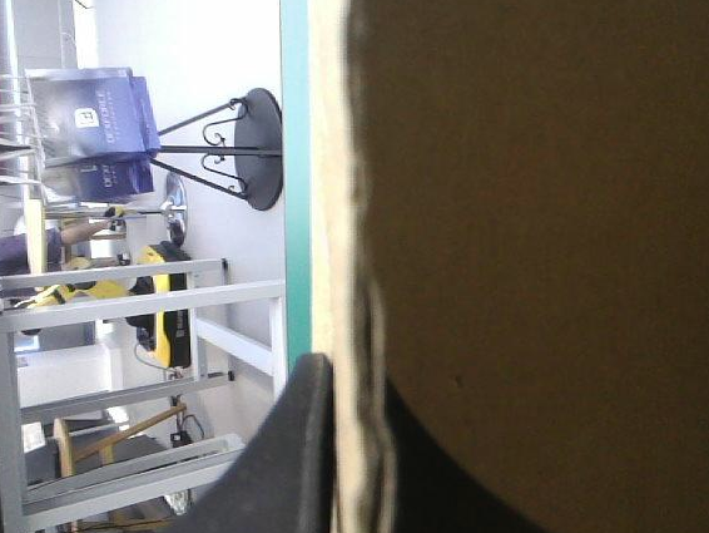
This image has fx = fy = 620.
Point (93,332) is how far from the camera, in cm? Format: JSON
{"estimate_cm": 375.5}
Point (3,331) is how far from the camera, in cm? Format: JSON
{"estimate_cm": 141.6}
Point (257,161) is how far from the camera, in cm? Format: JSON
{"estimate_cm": 201.8}
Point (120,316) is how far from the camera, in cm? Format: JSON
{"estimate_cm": 154.4}
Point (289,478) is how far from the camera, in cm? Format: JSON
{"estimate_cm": 7.7}
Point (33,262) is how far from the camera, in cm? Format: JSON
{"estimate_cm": 253.5}
